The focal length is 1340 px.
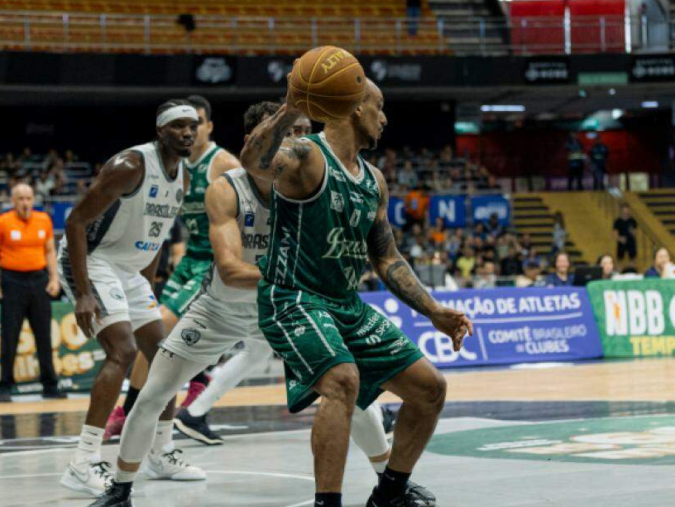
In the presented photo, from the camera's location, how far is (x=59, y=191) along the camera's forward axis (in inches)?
1071

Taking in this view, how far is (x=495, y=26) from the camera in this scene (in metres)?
32.6

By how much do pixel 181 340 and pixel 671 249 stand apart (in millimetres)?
26520

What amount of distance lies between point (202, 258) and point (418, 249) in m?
16.5

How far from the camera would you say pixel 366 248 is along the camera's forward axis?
19.6ft

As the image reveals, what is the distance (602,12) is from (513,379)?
24.3m

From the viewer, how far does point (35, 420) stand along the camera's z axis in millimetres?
11884

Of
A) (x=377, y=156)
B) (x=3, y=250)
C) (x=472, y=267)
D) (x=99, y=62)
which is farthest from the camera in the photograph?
(x=377, y=156)

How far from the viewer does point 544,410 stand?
37.8 feet

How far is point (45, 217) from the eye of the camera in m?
14.2

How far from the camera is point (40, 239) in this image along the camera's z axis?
14.2m

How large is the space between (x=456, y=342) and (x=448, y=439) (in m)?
3.85

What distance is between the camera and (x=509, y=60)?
104 ft

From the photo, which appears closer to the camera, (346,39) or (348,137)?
(348,137)

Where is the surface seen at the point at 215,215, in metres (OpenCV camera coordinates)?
(-0.68, -0.21, 7.45)

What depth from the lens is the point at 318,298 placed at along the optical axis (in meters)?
5.71

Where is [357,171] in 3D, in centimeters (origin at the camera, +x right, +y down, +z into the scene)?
(9, -36, 583)

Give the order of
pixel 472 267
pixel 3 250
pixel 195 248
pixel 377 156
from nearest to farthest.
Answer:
pixel 195 248, pixel 3 250, pixel 472 267, pixel 377 156

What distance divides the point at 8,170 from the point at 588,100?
56.7 ft

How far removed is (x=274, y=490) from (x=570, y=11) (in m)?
31.8

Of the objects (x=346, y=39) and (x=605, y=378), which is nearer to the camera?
(x=605, y=378)

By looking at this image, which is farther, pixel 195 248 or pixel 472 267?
pixel 472 267

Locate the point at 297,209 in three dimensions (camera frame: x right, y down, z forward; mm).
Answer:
(-169, -186, 5642)
